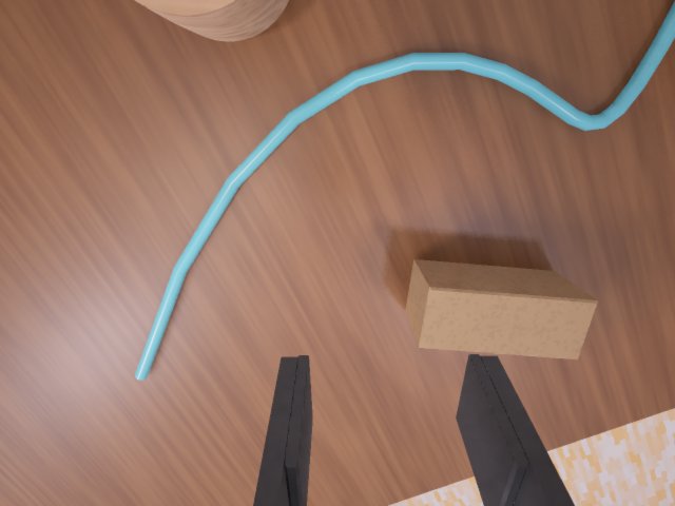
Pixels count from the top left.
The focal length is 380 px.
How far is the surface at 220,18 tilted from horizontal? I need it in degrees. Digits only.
89

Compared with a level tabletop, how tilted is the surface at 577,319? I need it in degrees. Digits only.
0

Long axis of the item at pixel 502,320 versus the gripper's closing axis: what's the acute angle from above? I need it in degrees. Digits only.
6

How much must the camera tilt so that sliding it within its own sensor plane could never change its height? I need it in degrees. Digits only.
19

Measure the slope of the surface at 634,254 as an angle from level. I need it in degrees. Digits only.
0

